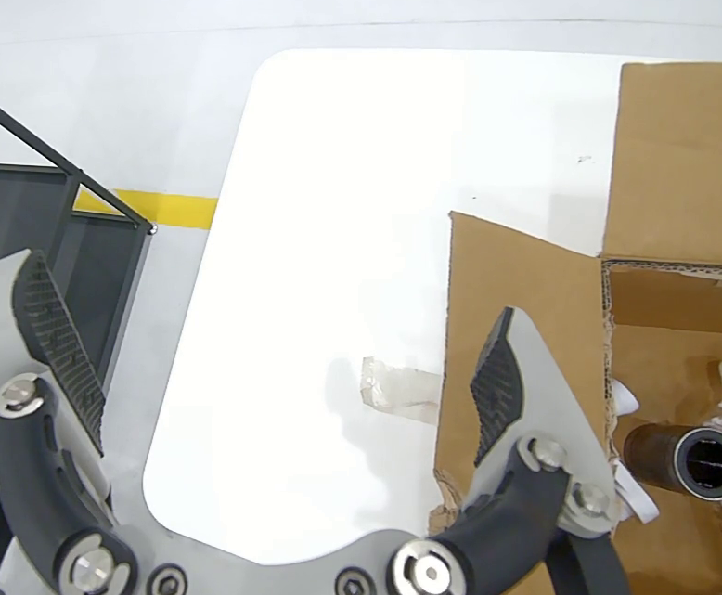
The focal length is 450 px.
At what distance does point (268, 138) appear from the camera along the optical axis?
0.531 metres

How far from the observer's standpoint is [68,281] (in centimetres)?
106.5

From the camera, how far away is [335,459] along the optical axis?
1.453ft

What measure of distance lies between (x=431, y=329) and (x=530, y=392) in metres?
0.368

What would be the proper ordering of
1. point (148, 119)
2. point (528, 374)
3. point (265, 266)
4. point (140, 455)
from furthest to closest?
1. point (148, 119)
2. point (140, 455)
3. point (265, 266)
4. point (528, 374)

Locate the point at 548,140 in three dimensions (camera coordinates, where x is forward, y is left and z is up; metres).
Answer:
(0.512, -0.196, 0.166)

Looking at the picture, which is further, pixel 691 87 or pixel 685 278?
pixel 685 278

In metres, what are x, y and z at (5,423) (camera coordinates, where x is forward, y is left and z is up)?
(0.071, 0.066, -0.024)

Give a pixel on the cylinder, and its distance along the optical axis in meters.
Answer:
(686, 460), 0.367 meters

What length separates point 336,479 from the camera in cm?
43.8

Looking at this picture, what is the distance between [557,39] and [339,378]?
1.203 m

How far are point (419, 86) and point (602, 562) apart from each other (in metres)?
0.536

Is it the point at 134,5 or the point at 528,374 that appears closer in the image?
the point at 528,374

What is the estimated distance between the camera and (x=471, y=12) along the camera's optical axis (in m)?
1.274

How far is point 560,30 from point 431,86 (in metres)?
0.947

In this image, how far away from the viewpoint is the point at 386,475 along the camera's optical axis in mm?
438

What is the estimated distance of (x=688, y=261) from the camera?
31.0 cm

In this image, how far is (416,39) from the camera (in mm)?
1265
